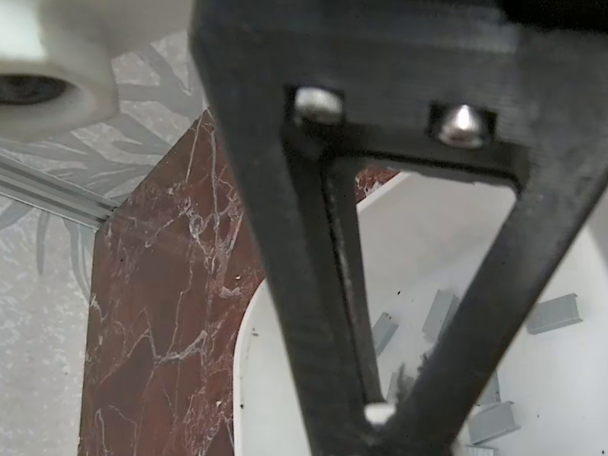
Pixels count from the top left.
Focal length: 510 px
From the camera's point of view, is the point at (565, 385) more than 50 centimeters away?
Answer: No.
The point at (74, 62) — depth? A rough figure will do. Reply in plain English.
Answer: Along the camera's viewing axis, the point at (74, 62) is 12 centimeters out.
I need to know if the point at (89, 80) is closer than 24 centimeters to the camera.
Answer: Yes.
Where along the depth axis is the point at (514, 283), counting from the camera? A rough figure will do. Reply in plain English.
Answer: The camera is separated from the point at (514, 283) by 7 centimeters.
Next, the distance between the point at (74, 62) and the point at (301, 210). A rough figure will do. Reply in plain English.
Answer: The real-world distance between the point at (74, 62) and the point at (301, 210) is approximately 6 centimeters.
